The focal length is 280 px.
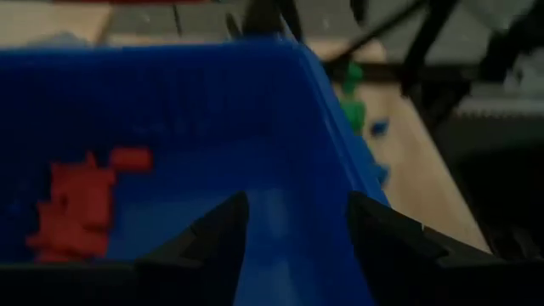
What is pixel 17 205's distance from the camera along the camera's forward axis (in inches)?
14.20

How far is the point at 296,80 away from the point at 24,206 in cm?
41.0

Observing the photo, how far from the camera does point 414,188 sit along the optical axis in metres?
0.514

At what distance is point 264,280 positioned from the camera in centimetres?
38.8

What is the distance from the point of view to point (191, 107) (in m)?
0.412

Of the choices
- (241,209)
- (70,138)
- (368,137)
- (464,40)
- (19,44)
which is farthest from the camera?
(464,40)

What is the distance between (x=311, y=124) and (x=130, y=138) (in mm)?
292

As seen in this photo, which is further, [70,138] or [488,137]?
[488,137]

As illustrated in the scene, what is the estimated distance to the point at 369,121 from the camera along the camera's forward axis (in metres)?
0.615

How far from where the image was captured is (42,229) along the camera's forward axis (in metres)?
0.382

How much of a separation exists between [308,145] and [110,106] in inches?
11.20

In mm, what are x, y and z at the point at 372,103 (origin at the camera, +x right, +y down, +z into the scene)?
(235, -124, 653)

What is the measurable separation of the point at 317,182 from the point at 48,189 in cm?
40.4

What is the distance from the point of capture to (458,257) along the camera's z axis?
0.192 feet

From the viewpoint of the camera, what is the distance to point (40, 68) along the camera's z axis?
32.8cm

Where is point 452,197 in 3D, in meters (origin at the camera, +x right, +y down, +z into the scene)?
(0.333, 0.079, 0.508)

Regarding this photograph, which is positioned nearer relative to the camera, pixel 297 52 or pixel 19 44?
pixel 297 52
